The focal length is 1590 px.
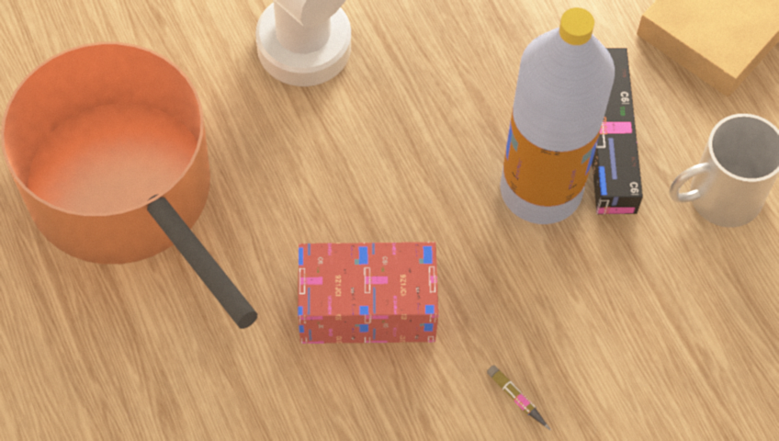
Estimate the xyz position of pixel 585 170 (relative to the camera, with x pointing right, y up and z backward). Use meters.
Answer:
(0.196, 0.050, -1.592)

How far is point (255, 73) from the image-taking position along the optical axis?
1.741 m

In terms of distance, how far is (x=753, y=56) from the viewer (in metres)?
1.715

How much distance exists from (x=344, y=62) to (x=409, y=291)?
1.023 feet

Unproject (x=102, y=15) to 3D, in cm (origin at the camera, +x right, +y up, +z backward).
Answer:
(-32.0, 22.9, -177.2)

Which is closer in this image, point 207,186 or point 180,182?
point 180,182

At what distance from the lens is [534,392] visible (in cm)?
157.8

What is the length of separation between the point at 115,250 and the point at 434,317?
33.1 cm

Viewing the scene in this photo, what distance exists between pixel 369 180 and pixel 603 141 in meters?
0.249

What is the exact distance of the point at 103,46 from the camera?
5.321 feet

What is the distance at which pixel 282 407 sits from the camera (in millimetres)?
1567

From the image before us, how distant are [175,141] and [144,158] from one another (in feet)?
0.126

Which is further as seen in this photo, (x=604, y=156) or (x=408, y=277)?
(x=604, y=156)

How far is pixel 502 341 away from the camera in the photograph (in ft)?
5.258

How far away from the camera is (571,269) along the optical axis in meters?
1.640

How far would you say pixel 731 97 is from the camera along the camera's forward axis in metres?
1.737

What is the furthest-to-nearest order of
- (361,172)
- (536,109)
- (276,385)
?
(361,172)
(276,385)
(536,109)
